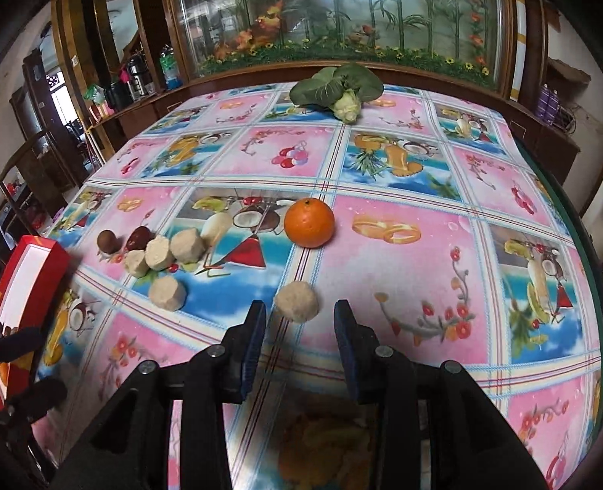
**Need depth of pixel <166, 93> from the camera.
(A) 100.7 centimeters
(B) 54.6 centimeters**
(A) 100.7 centimeters

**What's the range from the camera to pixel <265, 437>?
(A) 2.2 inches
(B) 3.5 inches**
(B) 3.5 inches

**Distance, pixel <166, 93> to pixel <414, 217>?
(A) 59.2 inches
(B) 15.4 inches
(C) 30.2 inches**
(A) 59.2 inches

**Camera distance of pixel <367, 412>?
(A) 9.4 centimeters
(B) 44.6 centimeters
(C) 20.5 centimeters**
(A) 9.4 centimeters

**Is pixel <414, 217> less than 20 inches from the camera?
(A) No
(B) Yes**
(B) Yes

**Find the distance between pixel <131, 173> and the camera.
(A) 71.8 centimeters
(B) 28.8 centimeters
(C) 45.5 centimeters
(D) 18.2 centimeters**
(B) 28.8 centimeters

